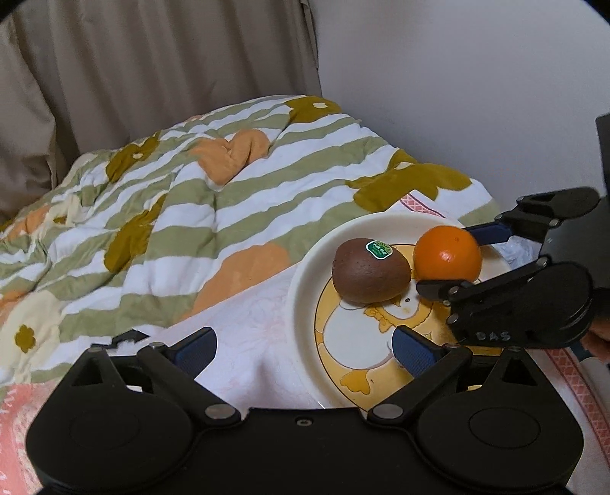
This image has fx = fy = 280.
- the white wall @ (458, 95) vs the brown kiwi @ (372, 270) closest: the brown kiwi
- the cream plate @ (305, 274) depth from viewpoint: 0.22 meters
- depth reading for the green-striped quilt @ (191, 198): 0.57 meters
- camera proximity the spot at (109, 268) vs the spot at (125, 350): the spot at (125, 350)
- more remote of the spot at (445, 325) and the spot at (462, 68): the spot at (462, 68)
